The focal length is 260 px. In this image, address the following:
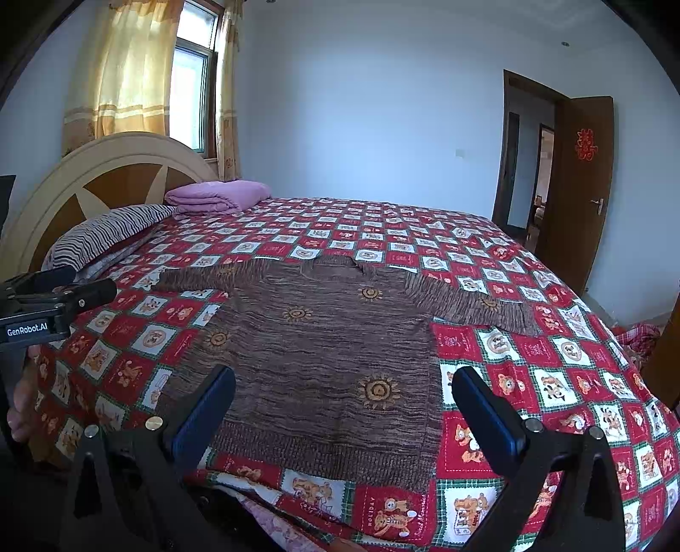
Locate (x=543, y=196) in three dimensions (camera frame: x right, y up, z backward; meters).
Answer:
(3.473, 1.639, -3.259)

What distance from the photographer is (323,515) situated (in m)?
0.200

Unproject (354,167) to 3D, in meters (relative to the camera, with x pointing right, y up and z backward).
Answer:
(0.118, 1.142, -2.218)

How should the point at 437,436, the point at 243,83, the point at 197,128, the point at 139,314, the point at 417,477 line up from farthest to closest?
the point at 243,83
the point at 197,128
the point at 139,314
the point at 437,436
the point at 417,477

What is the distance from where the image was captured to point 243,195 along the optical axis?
129.9 cm

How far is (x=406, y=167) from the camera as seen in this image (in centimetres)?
216.9

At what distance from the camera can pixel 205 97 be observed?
1.458 metres

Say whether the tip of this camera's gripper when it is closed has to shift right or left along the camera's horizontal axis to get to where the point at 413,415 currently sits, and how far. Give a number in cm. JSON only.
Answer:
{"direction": "right", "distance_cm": 9.0}

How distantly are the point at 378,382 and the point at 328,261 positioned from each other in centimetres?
41.3

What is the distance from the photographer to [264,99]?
194.2cm

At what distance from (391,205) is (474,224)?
53.0 cm

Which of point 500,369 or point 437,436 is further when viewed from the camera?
point 500,369

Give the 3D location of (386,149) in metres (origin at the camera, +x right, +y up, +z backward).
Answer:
(0.412, 1.298, -2.111)

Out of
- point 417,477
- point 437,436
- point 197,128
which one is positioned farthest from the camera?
point 197,128

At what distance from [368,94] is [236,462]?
2.610 meters

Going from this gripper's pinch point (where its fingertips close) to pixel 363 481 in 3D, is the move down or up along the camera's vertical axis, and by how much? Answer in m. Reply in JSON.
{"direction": "down", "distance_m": 0.174}

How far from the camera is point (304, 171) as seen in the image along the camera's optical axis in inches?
89.29

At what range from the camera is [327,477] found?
0.778 ft

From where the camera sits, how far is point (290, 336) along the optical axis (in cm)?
42.7

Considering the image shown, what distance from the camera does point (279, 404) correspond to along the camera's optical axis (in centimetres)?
30.9

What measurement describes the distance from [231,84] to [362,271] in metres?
2.014

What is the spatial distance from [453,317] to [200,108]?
89.44 inches

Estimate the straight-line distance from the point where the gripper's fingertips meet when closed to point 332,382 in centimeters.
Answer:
23.1

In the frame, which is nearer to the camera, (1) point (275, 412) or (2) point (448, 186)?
(1) point (275, 412)

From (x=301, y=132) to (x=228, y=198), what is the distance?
1356 millimetres

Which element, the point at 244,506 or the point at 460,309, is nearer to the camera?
the point at 244,506

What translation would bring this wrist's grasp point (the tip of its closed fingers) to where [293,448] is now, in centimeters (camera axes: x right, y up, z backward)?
(-5.7, -14.7, -13.4)
